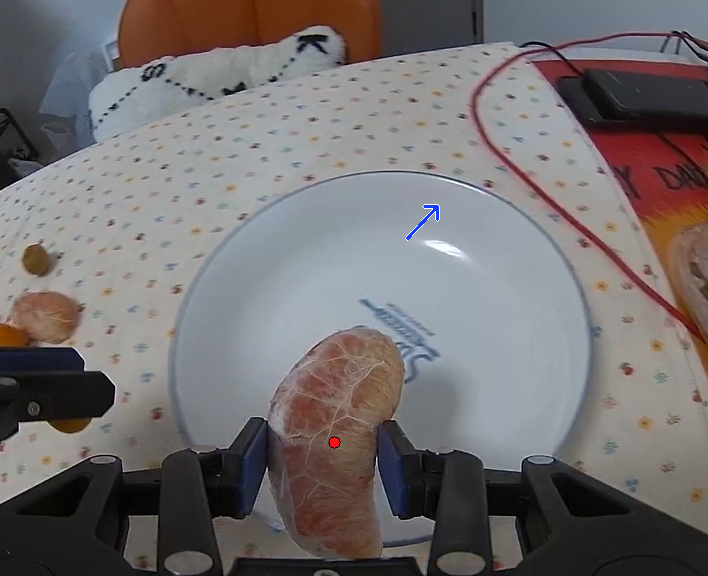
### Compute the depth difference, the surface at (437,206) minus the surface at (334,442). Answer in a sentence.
Measured from the camera, the surface at (437,206) sits behind the surface at (334,442) by 5.2 inches.

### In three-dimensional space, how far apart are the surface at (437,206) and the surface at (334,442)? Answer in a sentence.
The surface at (437,206) and the surface at (334,442) sit about 6.7 inches from each other.

